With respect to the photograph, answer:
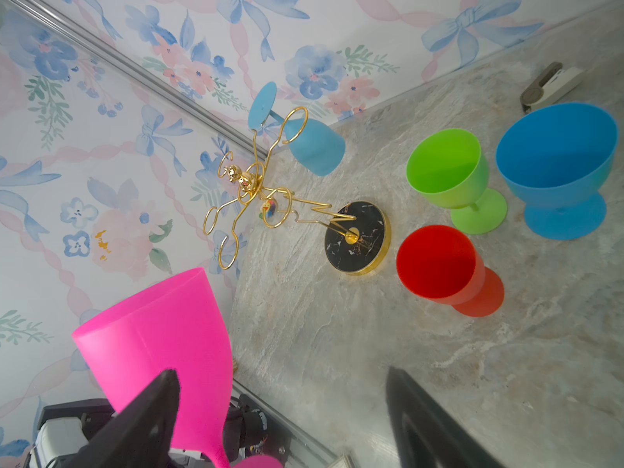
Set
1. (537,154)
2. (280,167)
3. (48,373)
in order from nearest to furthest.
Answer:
(537,154), (48,373), (280,167)

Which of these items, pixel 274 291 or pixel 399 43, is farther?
pixel 274 291

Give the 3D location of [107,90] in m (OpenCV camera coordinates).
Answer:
(-0.558, -0.367, 0.653)

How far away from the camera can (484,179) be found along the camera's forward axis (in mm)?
348

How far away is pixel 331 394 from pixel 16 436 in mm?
699

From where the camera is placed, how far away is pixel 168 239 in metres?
0.752

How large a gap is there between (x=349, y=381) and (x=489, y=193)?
39.5cm

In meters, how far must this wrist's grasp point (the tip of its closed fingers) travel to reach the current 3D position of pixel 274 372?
0.623

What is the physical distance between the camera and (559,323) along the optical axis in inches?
14.38

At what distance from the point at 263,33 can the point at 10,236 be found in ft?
2.267

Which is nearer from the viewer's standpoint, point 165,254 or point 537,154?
point 537,154

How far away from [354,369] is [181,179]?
69.7 centimetres

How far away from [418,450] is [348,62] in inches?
26.36

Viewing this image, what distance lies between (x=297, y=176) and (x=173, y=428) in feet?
2.540

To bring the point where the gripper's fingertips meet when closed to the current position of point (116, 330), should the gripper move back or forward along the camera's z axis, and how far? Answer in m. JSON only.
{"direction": "forward", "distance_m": 0.032}

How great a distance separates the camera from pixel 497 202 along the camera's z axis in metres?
0.444

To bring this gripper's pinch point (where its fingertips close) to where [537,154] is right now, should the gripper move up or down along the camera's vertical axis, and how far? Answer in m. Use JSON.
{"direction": "up", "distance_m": 0.134}

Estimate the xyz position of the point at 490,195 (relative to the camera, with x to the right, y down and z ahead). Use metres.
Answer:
(0.279, -0.056, 0.453)

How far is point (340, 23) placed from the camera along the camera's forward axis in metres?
0.524

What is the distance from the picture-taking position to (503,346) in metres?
0.391

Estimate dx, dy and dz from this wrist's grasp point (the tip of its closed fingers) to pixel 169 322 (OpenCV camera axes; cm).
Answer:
(-6.8, -0.4, 4.5)

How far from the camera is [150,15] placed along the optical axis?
55.4cm

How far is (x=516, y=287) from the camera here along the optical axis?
0.402 metres

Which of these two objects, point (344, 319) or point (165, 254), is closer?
point (344, 319)

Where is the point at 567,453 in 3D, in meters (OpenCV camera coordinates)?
(0.284, 0.230, 0.331)

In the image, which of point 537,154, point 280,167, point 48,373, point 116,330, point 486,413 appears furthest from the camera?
point 280,167

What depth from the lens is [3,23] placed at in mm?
509
